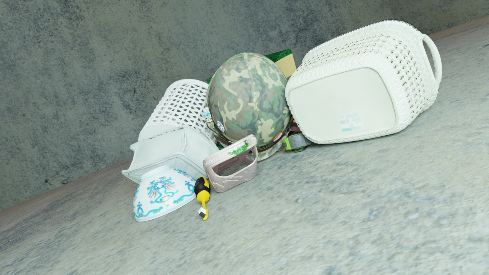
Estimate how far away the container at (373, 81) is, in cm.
62.3
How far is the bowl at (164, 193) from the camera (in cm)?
71.0
